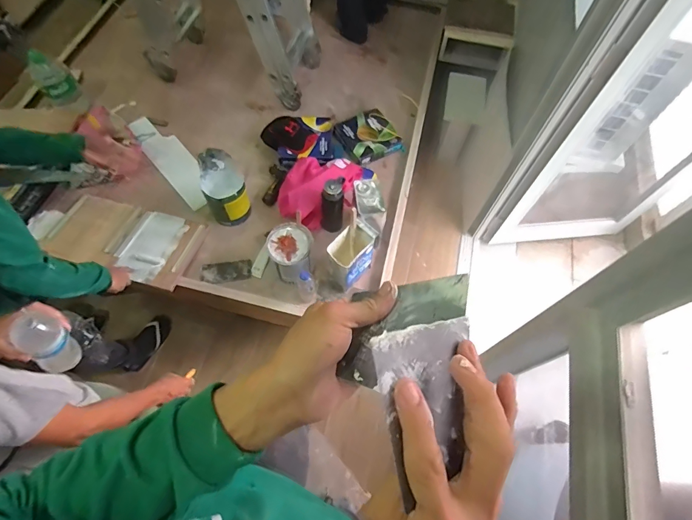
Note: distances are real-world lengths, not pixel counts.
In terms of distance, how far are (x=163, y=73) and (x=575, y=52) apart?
5.583 feet

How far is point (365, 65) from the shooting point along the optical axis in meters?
2.101

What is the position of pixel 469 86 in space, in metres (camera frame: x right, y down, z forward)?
(0.643, -0.903, 2.036)

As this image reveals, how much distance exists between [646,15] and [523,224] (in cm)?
99.9

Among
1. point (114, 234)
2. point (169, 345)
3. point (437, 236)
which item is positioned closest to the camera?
point (114, 234)

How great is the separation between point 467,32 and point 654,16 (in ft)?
3.889

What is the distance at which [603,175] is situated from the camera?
2.117 meters

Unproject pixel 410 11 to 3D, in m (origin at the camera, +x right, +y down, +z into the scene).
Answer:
(0.349, -1.351, 2.130)

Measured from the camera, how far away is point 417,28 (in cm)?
211.9

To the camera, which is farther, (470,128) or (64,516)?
(470,128)

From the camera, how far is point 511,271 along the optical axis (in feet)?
6.777

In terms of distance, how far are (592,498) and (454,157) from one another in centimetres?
181.6

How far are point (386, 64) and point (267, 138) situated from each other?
2.898 ft

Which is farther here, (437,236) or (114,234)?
(437,236)

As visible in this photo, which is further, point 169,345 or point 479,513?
point 169,345

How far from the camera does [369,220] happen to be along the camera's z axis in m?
1.443

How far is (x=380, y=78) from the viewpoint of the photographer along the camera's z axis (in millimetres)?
2099

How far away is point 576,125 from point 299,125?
3.447 feet

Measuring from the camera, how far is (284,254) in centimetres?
135.1

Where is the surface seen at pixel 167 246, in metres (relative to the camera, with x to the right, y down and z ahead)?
(-0.691, -0.053, 1.510)

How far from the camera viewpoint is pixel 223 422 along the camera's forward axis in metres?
0.286

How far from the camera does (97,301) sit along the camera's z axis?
1905 mm

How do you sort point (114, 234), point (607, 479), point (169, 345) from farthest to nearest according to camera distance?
point (169, 345), point (114, 234), point (607, 479)
